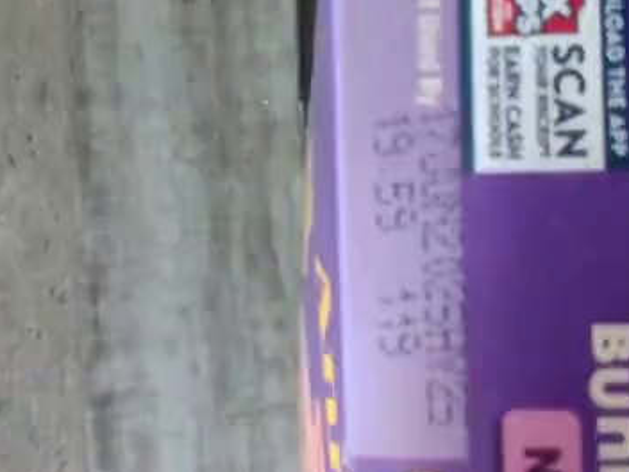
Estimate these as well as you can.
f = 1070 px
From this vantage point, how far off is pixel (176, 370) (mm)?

Approx. 386mm.

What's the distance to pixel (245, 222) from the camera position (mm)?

Approx. 391mm.

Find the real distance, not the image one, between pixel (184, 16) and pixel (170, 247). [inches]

Approx. 3.3in.

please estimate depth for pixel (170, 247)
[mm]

Approx. 388mm.

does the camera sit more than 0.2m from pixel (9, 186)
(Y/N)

Y.

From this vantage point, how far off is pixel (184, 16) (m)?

Approx. 0.394m.

